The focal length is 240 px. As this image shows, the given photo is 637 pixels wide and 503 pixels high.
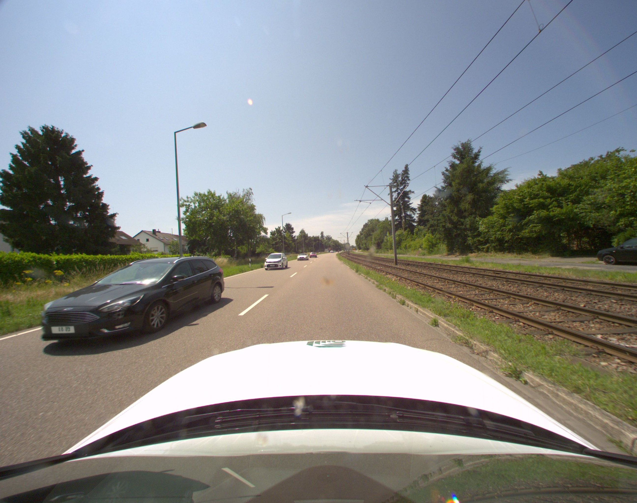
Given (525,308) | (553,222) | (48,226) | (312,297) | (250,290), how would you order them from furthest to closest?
1. (48,226)
2. (553,222)
3. (250,290)
4. (312,297)
5. (525,308)

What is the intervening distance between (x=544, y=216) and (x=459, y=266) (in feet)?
29.6

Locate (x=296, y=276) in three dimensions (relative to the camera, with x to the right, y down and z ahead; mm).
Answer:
(-1579, 1555, 14300)

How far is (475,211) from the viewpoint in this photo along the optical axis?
96.2 ft

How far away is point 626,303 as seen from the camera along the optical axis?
5.19 meters

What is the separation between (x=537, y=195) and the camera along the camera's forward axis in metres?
19.2

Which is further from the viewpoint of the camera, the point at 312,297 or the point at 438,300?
the point at 312,297

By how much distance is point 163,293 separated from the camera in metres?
5.22

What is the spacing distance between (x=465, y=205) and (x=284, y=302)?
96.6 feet

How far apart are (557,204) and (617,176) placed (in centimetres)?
487

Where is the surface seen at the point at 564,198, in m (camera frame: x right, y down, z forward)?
(18.01, -3.82, 17.79)

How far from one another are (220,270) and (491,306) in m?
7.62

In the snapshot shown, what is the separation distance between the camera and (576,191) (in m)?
17.4

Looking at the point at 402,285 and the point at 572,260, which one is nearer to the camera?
the point at 402,285

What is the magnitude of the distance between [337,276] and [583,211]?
61.7 feet

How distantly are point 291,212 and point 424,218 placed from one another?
41.6 m

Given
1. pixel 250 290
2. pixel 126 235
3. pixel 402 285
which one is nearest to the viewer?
pixel 402 285

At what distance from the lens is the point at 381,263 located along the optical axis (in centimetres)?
2305

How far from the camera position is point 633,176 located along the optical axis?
14.1m

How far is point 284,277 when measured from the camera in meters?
13.9

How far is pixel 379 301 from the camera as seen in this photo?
6.86 meters

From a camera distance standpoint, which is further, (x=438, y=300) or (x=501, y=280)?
(x=501, y=280)

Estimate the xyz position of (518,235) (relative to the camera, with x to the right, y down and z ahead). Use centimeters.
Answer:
(1762, -132, 2143)
